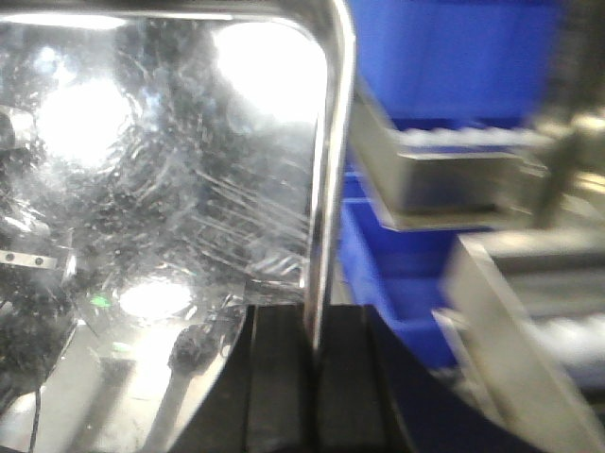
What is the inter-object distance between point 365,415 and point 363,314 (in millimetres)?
30

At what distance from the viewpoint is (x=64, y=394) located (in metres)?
0.190

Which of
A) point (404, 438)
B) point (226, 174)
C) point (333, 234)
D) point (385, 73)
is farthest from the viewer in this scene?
point (385, 73)

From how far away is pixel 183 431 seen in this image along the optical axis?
76mm

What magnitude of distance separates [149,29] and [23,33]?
0.054 metres

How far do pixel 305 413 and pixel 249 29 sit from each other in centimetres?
13.5

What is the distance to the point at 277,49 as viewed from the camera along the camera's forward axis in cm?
16.5

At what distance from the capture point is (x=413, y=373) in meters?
0.088

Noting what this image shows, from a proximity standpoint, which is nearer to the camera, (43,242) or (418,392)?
(418,392)

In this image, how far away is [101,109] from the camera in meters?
0.181

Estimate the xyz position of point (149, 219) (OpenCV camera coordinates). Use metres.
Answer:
(-0.060, 0.003, 0.182)

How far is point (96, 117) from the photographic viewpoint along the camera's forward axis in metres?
0.182

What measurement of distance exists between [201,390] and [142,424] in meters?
0.033

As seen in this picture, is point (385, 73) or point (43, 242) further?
point (385, 73)

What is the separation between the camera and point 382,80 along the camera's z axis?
2.030 ft

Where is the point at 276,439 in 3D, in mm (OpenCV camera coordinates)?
(-5, 38, 79)

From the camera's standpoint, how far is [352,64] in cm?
15.0

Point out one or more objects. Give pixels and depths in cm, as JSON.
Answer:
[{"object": "tray", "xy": [171, 189], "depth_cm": 18.3}]
